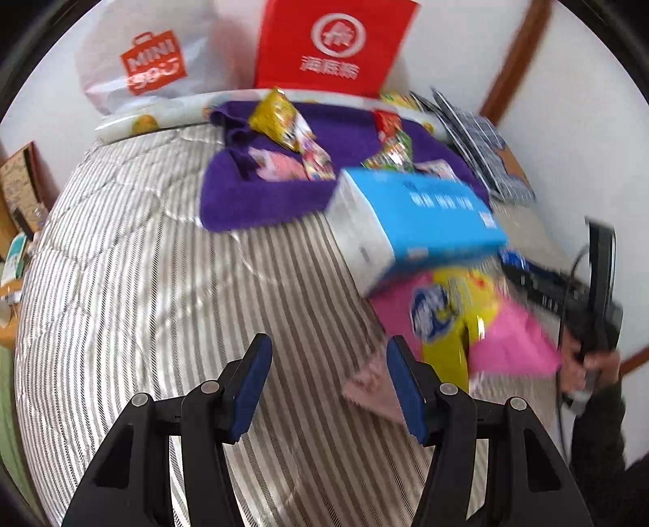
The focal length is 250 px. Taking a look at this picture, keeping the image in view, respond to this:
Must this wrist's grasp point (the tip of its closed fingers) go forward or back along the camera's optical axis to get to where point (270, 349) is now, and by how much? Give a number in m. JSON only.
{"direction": "back", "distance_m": 0.019}

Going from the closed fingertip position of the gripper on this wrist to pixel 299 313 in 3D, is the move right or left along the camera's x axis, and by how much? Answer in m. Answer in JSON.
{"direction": "left", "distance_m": 0.020}

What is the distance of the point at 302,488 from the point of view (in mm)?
104

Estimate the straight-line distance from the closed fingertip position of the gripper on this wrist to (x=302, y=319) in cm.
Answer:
3.9

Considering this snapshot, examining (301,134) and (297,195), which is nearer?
(297,195)

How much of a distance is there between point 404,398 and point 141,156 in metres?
0.356

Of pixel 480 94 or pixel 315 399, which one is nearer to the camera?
pixel 315 399

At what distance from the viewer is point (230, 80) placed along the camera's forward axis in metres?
0.272

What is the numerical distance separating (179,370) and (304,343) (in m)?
0.083

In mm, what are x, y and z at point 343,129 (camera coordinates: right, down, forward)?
(21, -224, 333)

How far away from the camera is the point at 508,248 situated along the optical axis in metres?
0.296

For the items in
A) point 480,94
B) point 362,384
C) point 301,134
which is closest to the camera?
point 362,384

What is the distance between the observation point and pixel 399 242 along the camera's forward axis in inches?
5.81

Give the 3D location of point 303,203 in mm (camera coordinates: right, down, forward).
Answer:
(-21, -60, 198)

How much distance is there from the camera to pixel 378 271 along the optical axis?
16.2cm

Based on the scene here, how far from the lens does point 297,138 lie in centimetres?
24.1

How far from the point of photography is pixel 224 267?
172mm

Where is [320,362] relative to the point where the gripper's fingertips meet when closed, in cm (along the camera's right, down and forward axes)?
(-0.5, 2.0, 2.1)

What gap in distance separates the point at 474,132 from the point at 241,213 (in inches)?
23.05

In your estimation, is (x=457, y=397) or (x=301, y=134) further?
(x=301, y=134)

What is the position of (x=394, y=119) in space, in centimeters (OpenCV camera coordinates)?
(10.7, -26.1, 34.6)

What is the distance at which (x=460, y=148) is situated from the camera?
409 mm

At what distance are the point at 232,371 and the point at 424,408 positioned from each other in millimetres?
68

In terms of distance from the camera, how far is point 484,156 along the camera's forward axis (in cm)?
36.5

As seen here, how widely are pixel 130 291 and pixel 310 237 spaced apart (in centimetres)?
15.3

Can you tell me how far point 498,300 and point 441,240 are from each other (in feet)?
0.207

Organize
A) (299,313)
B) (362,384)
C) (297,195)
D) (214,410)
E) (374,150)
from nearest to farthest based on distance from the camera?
(214,410) < (362,384) < (299,313) < (297,195) < (374,150)
